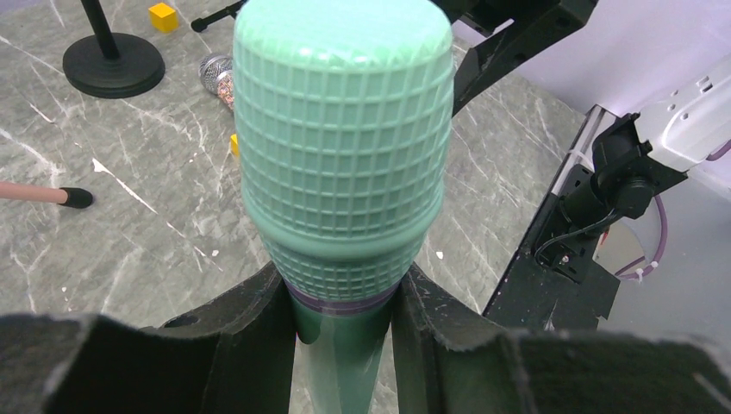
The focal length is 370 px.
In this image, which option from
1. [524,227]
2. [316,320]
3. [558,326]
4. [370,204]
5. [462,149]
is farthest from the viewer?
[462,149]

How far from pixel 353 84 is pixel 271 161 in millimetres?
20

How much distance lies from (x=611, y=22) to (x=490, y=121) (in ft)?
0.829

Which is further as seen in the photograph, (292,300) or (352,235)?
(292,300)

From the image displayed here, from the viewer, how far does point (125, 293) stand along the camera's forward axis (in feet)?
1.102

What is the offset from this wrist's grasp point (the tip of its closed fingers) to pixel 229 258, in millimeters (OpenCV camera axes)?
(-130, 32, 225)

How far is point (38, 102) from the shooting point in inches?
16.59

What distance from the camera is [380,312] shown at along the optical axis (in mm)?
109

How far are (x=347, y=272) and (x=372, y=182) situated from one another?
2.5 centimetres

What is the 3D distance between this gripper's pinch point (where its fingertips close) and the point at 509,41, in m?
0.170

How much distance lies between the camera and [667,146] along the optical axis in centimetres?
35.4

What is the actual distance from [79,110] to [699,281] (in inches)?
32.02

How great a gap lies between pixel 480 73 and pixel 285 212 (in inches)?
8.42

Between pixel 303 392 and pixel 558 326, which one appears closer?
pixel 303 392

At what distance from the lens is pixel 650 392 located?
31 millimetres

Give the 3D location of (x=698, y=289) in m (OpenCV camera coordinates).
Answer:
(0.442, 0.106, 0.487)

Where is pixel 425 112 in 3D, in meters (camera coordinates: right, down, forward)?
(0.010, -0.016, 0.061)

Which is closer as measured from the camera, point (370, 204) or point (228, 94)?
point (370, 204)

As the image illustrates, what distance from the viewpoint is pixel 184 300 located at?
344mm

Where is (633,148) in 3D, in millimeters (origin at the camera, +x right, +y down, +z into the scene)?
(277, -62, 379)

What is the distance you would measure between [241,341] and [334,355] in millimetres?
61

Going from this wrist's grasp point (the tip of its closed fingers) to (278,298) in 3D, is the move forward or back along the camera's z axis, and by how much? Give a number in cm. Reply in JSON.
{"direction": "back", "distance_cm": 5.4}

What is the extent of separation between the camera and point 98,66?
44.5cm

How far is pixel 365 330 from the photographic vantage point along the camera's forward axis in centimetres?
11.2

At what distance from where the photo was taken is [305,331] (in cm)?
11.6

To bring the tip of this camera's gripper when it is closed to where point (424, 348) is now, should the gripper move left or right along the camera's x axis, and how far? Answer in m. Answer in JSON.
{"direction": "right", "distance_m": 0.017}

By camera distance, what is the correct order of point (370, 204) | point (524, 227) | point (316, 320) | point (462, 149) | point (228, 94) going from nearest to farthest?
point (370, 204) → point (316, 320) → point (228, 94) → point (524, 227) → point (462, 149)
